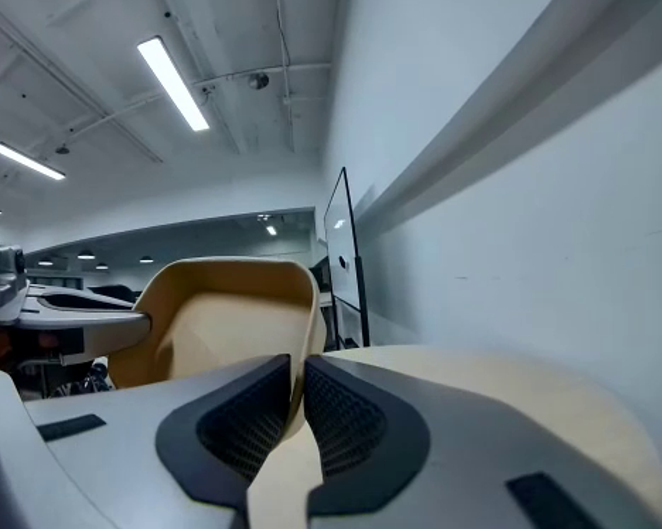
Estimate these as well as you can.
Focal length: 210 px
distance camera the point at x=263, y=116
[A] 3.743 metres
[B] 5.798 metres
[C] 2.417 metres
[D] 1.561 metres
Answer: C
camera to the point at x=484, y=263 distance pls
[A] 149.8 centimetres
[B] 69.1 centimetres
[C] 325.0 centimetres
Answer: B
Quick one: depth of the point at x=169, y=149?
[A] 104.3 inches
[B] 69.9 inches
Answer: A
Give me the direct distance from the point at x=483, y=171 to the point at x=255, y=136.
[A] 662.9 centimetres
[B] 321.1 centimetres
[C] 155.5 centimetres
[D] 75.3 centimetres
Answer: B
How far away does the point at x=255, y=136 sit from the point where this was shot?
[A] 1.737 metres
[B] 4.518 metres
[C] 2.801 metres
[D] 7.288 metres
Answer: C
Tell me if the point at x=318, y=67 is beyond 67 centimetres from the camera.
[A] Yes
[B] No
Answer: A
